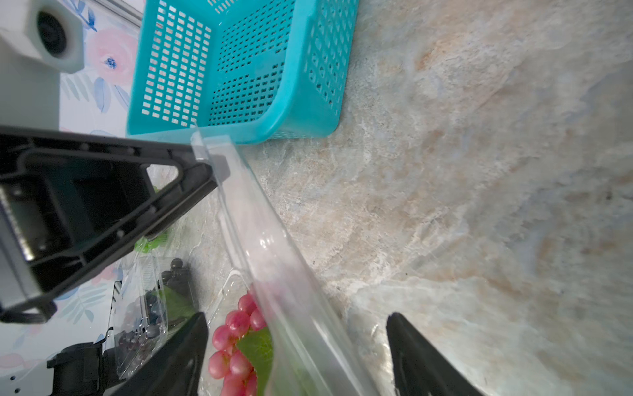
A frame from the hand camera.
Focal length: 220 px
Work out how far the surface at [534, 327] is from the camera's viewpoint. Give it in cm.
about 13.6cm
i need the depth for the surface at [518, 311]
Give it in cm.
about 14.1cm
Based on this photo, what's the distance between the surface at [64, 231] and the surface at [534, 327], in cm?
about 25.9cm
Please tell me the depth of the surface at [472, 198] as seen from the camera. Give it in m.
about 0.160m
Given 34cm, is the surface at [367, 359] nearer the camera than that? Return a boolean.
true
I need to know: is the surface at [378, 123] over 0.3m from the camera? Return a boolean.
false
